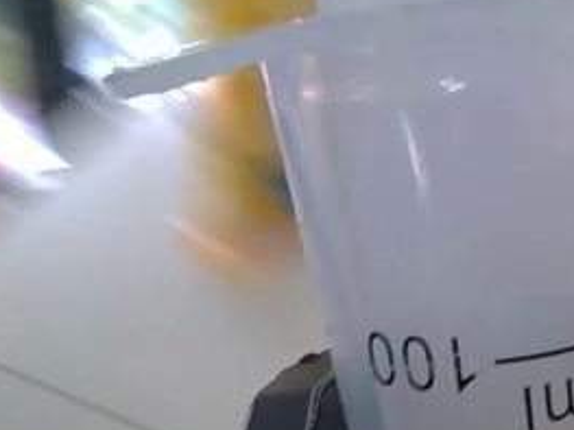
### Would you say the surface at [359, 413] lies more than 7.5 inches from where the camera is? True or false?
False

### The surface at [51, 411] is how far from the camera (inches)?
16.9 inches

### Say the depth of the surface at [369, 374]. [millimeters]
75 millimeters

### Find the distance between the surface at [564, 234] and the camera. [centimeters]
6.8 centimeters

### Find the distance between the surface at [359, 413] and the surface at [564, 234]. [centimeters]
2.5 centimeters

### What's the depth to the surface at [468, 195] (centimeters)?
6.8 centimeters

